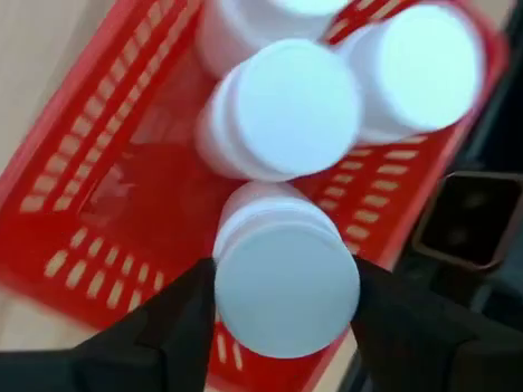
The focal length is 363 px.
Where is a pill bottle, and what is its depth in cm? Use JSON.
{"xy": [286, 274], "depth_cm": 8.8}
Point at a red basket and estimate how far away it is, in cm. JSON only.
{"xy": [16, 223], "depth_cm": 10.4}
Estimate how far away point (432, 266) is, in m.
0.173
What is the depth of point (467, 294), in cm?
15.5
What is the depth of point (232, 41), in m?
0.116
